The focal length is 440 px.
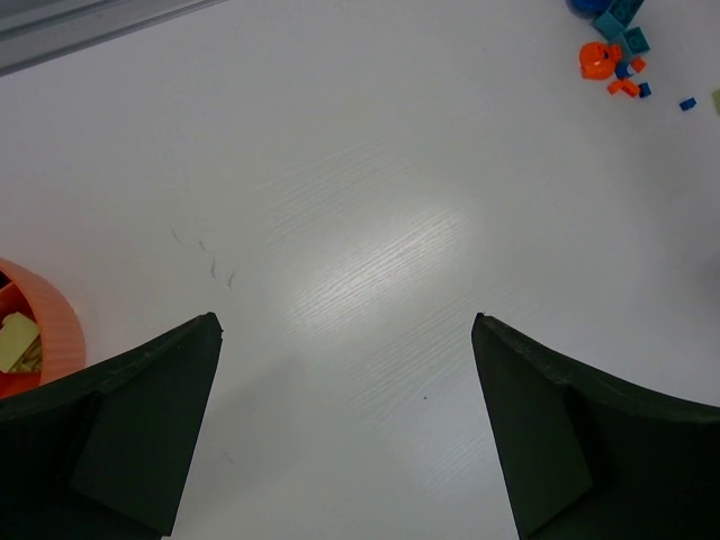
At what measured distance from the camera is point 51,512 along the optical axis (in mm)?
71

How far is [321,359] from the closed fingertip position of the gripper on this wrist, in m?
0.237

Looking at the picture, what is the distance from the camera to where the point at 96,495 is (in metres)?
0.081

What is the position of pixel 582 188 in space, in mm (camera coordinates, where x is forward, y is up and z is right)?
(478, 90, 238)

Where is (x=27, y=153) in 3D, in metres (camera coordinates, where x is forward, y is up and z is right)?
(0.343, 0.092, -0.265)

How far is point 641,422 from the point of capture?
0.061 meters

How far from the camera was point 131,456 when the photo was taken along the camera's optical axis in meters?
0.093

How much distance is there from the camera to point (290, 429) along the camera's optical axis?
0.362 meters

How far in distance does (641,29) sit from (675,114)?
0.114 meters

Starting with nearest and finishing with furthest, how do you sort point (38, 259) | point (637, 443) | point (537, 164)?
1. point (637, 443)
2. point (38, 259)
3. point (537, 164)

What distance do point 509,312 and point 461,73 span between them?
9.94 inches

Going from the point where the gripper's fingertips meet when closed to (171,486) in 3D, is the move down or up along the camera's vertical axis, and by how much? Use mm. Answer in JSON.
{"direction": "down", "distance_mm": 37}

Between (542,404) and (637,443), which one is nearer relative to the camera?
(637,443)

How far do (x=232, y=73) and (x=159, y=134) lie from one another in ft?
0.284

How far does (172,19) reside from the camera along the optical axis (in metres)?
0.391

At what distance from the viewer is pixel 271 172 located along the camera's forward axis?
0.391 meters

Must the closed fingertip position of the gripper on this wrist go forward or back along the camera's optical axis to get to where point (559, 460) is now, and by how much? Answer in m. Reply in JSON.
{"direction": "back", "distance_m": 0.064}

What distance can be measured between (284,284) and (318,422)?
0.394 feet

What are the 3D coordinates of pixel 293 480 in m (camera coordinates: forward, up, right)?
(0.356, -0.171, -0.058)

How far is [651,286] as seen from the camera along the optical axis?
1.585 feet

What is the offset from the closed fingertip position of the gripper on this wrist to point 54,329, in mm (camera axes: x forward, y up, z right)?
(111, -16, -178)

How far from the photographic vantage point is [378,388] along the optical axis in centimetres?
38.6

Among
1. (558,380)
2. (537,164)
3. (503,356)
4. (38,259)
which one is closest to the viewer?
(558,380)

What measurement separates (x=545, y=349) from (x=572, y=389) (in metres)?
0.027

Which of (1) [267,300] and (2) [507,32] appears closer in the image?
(1) [267,300]

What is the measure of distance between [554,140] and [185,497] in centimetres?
49.0

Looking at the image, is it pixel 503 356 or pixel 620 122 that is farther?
pixel 620 122
